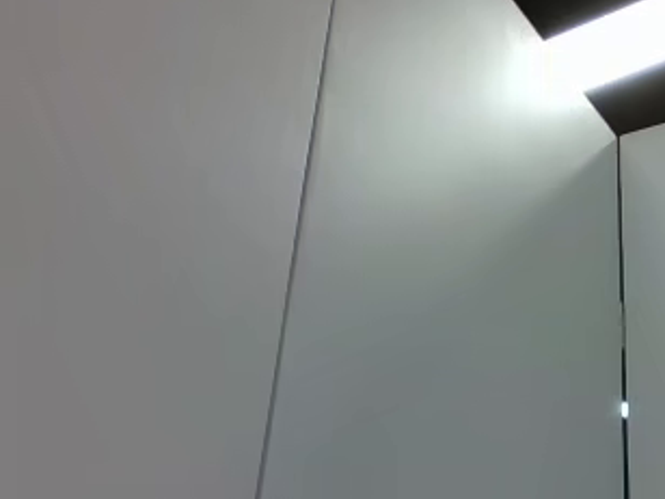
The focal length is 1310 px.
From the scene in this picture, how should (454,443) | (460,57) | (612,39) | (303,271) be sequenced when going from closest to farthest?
(303,271) < (454,443) < (460,57) < (612,39)

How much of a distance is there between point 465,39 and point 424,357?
270 mm

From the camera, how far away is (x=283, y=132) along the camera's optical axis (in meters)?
0.709

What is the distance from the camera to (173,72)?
2.096 ft

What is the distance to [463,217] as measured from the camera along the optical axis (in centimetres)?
87.3

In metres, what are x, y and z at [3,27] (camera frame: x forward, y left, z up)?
(0.552, 0.133, 0.090)

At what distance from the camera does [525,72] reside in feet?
3.373

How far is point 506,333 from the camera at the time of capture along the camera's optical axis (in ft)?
2.914

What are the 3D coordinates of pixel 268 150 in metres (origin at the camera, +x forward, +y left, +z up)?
(0.693, 0.033, 0.052)

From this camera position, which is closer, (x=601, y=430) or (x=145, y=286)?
(x=145, y=286)

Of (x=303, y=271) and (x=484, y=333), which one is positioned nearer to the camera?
(x=303, y=271)

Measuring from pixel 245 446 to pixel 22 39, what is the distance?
0.680 feet

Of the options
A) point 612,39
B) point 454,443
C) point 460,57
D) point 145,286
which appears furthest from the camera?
point 612,39

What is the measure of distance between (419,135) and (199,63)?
226 mm

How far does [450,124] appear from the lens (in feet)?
2.915

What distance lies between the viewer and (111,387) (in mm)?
555

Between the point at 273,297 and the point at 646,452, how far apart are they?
468 mm

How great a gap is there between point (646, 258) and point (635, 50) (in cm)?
209.4

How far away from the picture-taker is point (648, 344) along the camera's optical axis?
106.9 cm

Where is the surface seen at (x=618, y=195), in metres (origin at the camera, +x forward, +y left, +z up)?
(1.158, -0.254, 0.048)

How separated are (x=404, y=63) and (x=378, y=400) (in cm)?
23.7

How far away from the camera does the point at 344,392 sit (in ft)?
2.299

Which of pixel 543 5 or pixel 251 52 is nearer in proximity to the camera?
pixel 251 52
